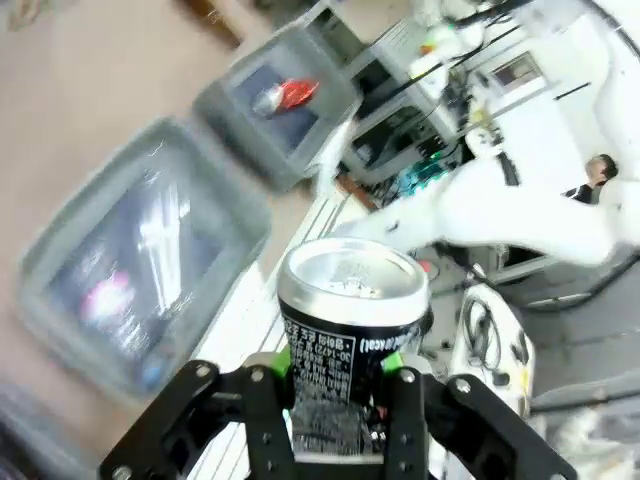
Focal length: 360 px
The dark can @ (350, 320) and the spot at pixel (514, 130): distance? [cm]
188.4cm
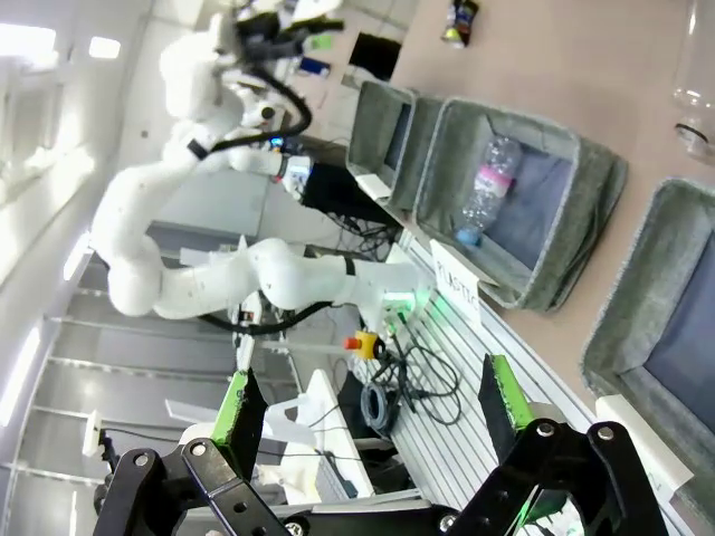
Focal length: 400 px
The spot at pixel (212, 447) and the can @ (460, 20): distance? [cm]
84.3cm
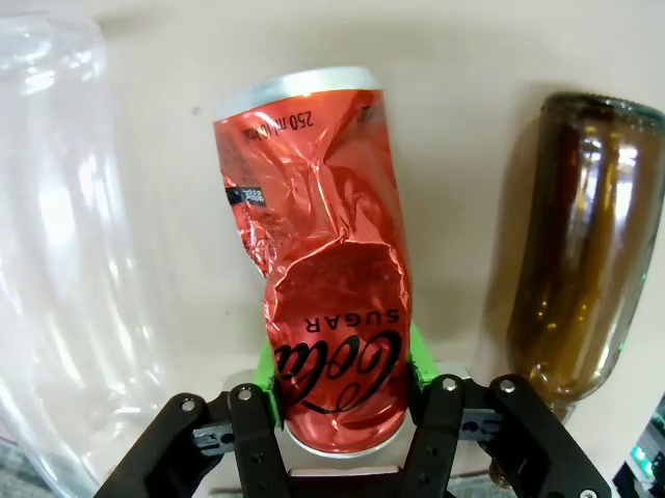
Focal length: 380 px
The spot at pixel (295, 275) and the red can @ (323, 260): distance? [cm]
0.9cm
